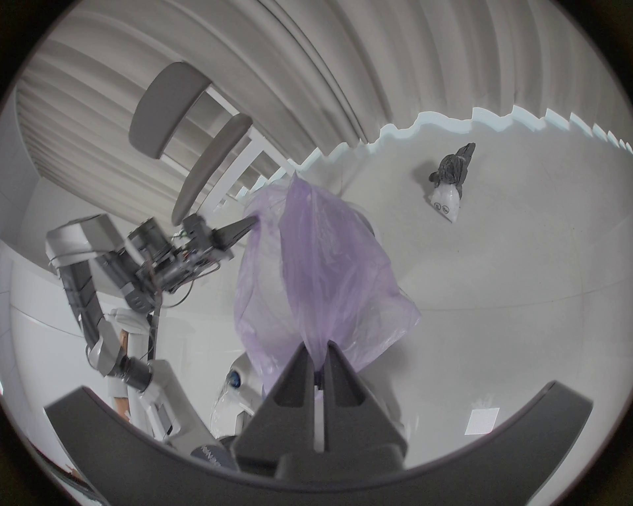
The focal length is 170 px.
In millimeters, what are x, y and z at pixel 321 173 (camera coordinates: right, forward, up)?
(29, 793, 393)

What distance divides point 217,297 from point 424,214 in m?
1.17

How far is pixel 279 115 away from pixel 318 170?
12.93 inches

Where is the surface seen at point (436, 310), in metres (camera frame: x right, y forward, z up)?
(0.318, 0.380, -0.150)

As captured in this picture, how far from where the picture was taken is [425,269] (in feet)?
1.41

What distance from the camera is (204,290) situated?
111.4 centimetres

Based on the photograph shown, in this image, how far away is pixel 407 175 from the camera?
541 millimetres

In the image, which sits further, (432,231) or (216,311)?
(216,311)

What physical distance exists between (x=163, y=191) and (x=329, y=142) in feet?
5.00

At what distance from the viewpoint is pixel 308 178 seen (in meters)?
0.83

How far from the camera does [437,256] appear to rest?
420mm

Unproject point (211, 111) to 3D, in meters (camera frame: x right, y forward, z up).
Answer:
(-0.493, 0.579, 0.672)

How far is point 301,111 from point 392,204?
525 millimetres

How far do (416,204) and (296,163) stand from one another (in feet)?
2.17

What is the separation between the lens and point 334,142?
738mm

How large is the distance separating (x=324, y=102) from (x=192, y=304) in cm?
159.6

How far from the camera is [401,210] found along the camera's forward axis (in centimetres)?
51.9

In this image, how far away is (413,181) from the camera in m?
0.52

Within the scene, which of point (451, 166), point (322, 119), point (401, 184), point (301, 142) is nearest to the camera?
point (451, 166)

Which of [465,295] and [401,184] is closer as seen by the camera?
[465,295]

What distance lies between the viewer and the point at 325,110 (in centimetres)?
57.7

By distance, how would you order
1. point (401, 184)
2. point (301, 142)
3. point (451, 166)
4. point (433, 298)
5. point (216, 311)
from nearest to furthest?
point (451, 166), point (433, 298), point (401, 184), point (301, 142), point (216, 311)
